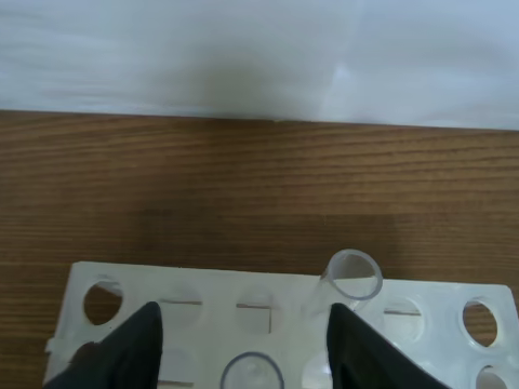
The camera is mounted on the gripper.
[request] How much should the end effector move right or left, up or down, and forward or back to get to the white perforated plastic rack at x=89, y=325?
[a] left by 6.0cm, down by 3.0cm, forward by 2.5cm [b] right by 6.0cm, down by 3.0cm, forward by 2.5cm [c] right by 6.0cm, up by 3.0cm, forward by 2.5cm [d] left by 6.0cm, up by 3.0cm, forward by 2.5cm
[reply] [a]
